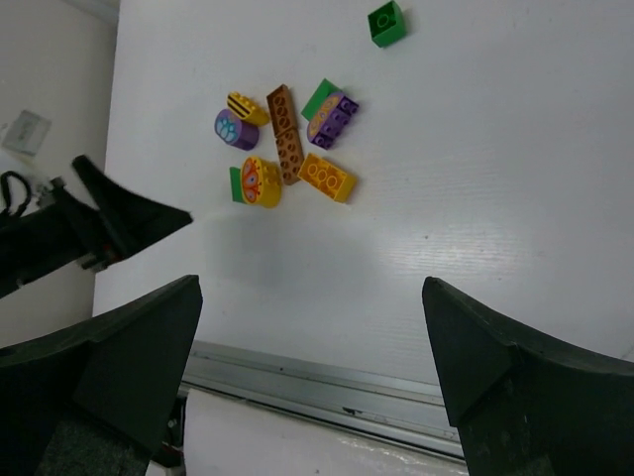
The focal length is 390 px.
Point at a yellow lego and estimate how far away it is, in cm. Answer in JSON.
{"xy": [327, 178], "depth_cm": 42.6}
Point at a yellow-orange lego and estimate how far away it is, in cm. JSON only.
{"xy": [261, 174], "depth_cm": 47.3}
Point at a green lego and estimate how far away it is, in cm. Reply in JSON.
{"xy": [386, 20], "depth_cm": 40.6}
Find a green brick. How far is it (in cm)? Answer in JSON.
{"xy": [234, 173], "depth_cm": 50.2}
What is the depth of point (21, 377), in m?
0.063
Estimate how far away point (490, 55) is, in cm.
35.2
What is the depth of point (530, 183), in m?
0.321
